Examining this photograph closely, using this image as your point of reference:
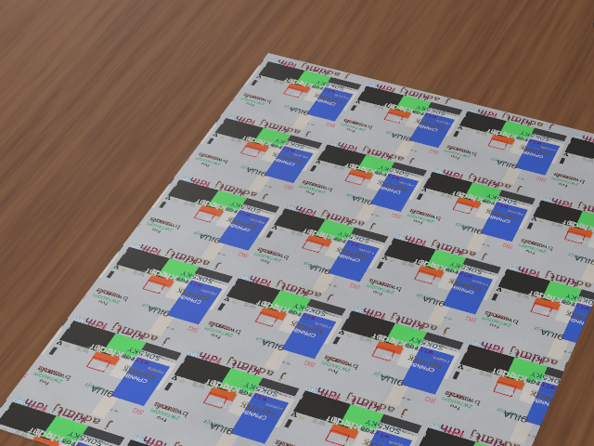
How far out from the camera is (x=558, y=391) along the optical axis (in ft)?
2.584

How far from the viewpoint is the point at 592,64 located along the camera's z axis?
978mm

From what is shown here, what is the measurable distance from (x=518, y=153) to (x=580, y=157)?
0.100ft

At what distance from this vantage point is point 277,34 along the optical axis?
39.12 inches

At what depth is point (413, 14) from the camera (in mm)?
1012

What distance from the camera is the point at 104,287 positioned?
833 millimetres

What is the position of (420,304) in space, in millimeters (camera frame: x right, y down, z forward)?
(55, 36, 828)

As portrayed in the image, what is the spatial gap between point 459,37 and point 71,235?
0.840 ft

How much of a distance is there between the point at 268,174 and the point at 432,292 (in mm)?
112

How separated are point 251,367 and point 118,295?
7.5cm

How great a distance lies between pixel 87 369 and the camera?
31.18 inches

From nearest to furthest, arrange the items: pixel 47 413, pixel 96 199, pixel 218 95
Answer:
pixel 47 413
pixel 96 199
pixel 218 95

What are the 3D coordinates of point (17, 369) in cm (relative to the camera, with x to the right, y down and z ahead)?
(-11.9, 6.2, 79.2)

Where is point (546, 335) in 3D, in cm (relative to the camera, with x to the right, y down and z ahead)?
(10.9, 4.9, 81.4)

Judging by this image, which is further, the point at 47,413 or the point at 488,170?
the point at 488,170

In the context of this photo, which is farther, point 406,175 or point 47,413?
point 406,175

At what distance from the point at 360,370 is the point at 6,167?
217 millimetres

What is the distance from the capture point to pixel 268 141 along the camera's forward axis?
3.017 ft

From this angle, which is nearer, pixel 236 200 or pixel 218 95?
pixel 236 200

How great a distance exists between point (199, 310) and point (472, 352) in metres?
0.122

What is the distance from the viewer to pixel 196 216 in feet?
2.865

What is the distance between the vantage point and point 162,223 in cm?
86.9

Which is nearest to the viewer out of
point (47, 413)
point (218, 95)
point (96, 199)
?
point (47, 413)
